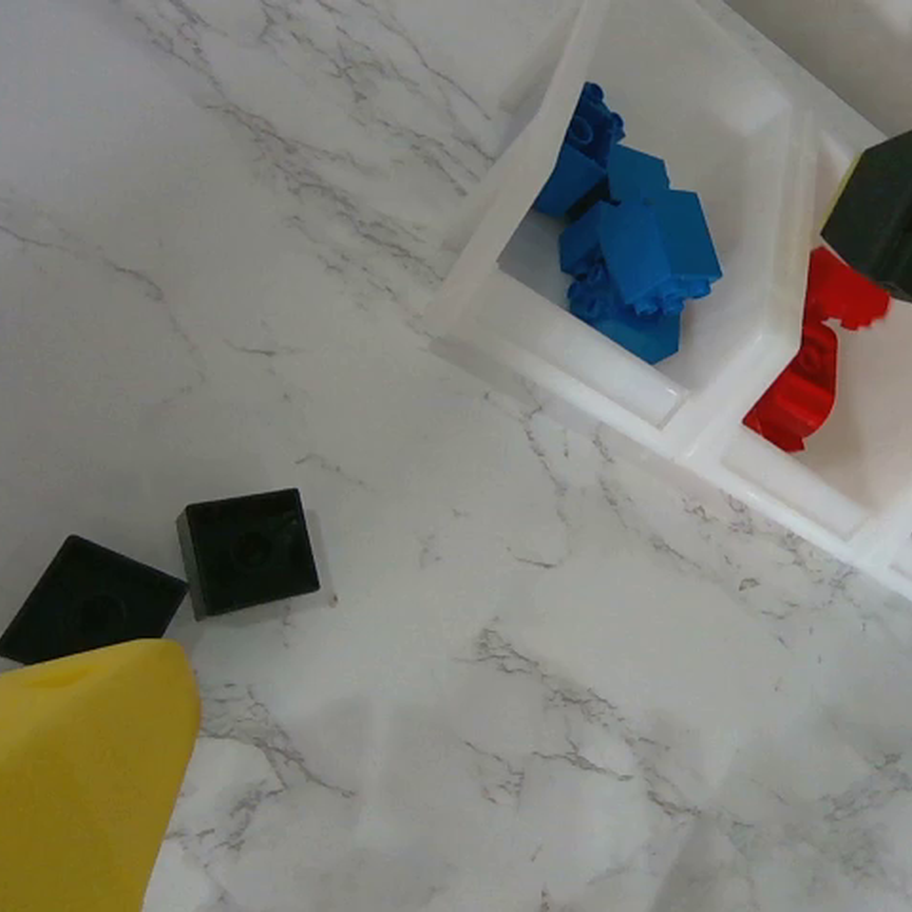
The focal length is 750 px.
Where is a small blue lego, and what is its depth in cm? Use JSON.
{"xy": [595, 128], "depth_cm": 32.1}
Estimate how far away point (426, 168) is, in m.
0.314
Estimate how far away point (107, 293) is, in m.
0.229
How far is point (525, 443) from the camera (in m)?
0.306
